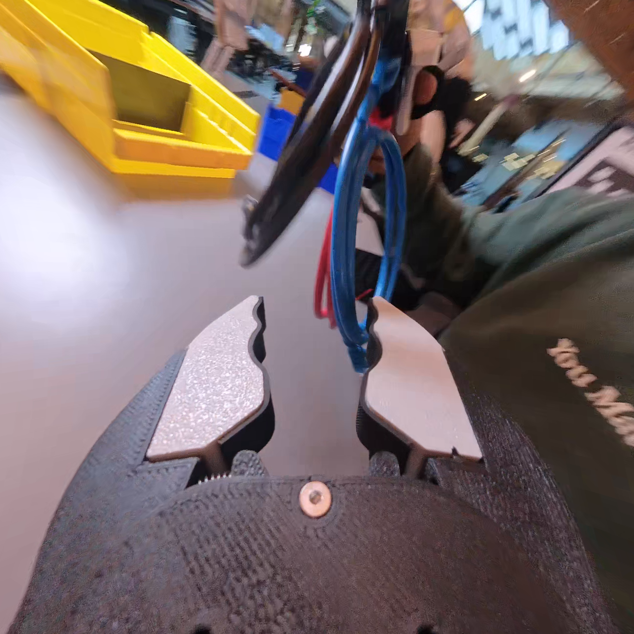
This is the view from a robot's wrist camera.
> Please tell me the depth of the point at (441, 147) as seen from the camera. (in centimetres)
It's about 94 cm away.
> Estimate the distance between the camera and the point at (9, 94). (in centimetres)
About 32 cm.
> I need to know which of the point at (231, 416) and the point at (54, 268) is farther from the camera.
The point at (54, 268) is more distant.
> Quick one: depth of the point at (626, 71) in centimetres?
The point at (626, 71) sits about 360 cm away.
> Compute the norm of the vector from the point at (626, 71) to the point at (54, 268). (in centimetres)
They're about 644 cm apart.
